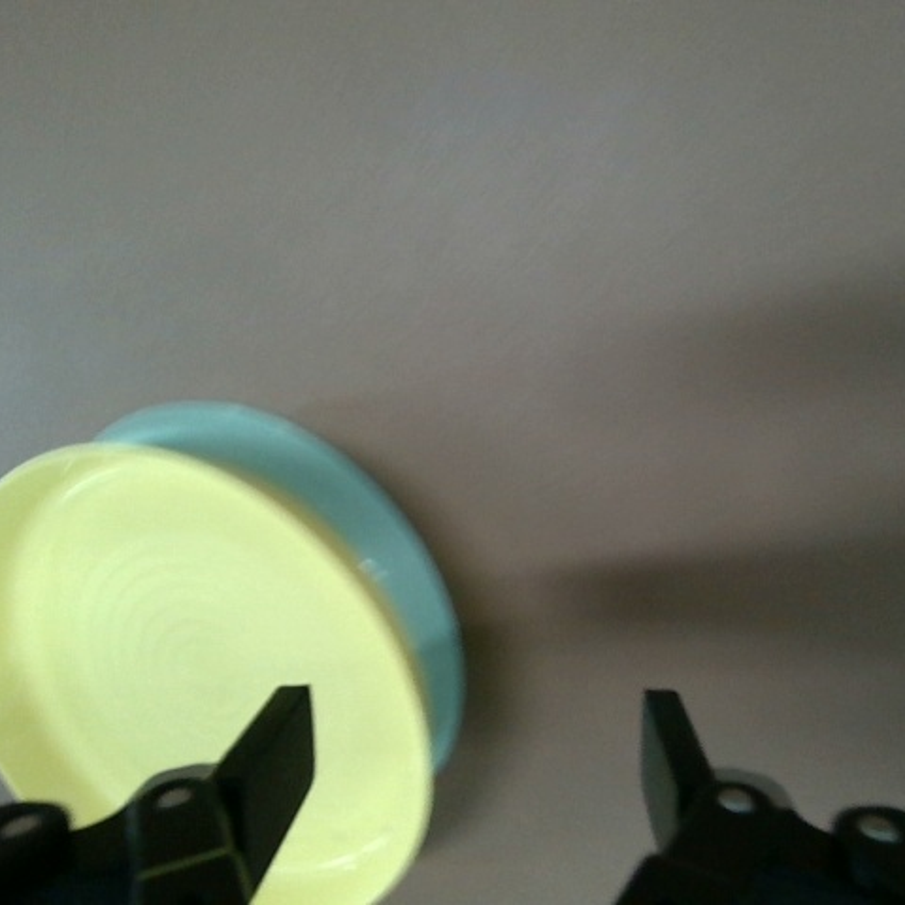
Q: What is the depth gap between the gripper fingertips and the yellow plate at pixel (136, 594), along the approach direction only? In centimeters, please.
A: about 10.1 cm
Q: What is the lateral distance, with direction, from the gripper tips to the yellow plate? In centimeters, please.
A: 13.2 cm to the left
